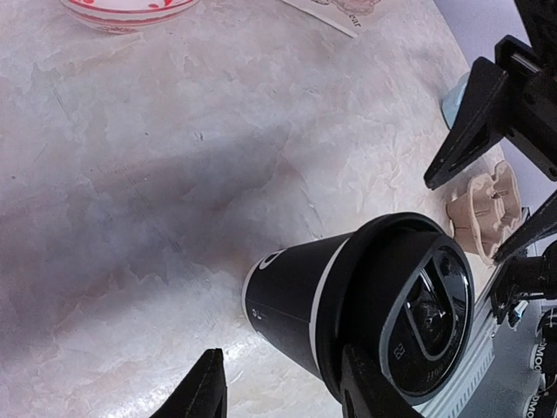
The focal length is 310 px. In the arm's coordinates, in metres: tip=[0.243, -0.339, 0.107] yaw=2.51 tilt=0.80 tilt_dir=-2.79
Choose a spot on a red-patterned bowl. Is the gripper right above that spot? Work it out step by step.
Red-patterned bowl: pixel (115, 16)
Going straight down, the gripper lands at: (202, 317)
Error right in the image ≈ -0.074 m
Error up in the image ≈ 0.161 m
Image right, in the arm's axes = (cos(yaw), sin(yaw)) = (cos(2.51), sin(2.51)) = (-0.807, 0.590)
Image up, in the arm's axes = (-sin(yaw), cos(yaw)) = (-0.590, -0.807)
Move = error right · image right + error up · image up = -0.074 · (-0.807, 0.590) + 0.161 · (-0.590, -0.807) = (-0.035, -0.174) m
Goal = tip + move = (0.243, -0.339) + (-0.035, -0.174) = (0.208, -0.513) m
Length of the move = √((-0.035)² + (-0.174)²) = 0.177 m
Lined up (within 0.02 m)? 0.177 ≥ 0.02, so no
